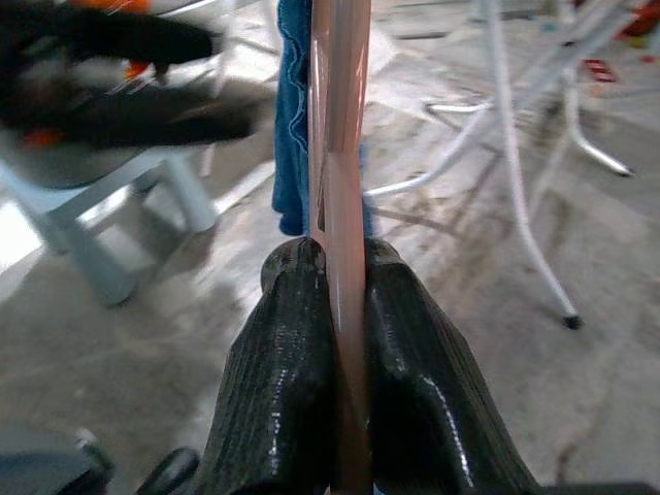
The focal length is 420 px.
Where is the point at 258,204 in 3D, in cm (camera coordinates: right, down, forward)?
(-19.0, -10.0, 110.4)

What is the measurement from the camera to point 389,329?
6.0 centimetres

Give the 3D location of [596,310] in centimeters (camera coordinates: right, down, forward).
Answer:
(58.0, 14.9, 90.5)

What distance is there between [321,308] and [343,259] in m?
0.010

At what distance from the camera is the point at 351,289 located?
0.221 feet

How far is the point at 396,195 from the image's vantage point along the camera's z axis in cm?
112.2

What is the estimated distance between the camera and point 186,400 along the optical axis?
32.54 inches

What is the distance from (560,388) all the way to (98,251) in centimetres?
96.9

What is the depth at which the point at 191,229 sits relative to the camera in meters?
1.036

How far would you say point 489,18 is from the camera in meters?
0.660

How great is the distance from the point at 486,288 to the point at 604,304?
0.838 feet

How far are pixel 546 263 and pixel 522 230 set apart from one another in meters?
0.169

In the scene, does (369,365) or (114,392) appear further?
(114,392)

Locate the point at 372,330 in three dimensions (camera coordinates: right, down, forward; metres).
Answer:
(0.006, 0.013, 0.062)

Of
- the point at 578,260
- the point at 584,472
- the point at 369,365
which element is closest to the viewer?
the point at 369,365

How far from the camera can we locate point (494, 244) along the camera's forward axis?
101.3 cm

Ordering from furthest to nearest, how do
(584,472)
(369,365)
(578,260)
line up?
(578,260) → (584,472) → (369,365)

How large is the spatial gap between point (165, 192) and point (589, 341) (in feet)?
3.561

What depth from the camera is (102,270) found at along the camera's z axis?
0.871 meters

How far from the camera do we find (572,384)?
32.45 inches

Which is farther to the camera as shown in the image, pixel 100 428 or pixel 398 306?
pixel 100 428

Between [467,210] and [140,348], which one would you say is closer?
[140,348]

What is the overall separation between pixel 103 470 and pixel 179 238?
25.56 inches
